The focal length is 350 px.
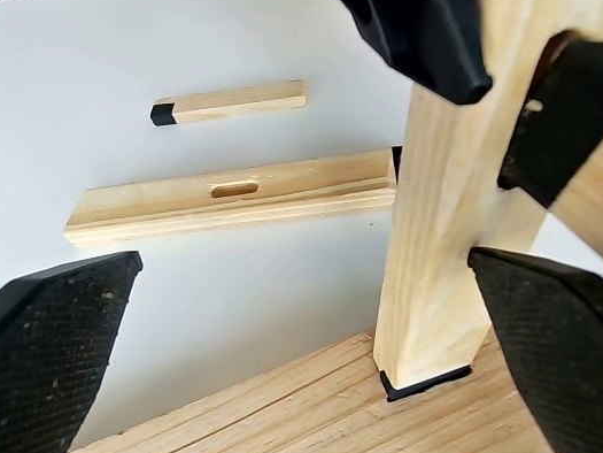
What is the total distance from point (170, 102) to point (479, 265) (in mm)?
287

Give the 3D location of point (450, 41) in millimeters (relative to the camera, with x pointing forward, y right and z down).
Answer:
(61, 25, -31)

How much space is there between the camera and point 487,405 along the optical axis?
14.6 cm

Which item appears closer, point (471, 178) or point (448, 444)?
point (471, 178)

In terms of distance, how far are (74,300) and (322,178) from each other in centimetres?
16.6

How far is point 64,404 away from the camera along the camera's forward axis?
6.3 centimetres

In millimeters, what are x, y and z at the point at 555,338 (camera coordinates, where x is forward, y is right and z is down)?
(65, 47, 21)

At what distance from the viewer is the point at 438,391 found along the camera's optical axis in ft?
0.492

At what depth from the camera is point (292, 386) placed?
5.93 inches

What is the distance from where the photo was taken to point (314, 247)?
211 millimetres

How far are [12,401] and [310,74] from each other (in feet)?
1.028

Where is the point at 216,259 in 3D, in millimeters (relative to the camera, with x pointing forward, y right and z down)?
(212, -52, 20)

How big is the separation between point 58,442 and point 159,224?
6.47 inches

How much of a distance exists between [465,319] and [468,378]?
4.5 centimetres

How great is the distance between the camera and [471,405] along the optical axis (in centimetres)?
14.6

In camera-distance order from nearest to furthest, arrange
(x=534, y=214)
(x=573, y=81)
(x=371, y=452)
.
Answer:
(x=573, y=81) < (x=534, y=214) < (x=371, y=452)

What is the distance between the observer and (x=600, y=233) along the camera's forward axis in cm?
6.6

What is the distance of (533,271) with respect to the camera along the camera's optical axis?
6.9cm

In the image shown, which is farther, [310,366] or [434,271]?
[310,366]

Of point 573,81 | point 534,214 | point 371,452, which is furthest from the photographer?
point 371,452

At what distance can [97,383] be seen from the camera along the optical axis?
0.241 feet

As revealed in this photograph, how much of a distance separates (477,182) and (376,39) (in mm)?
39
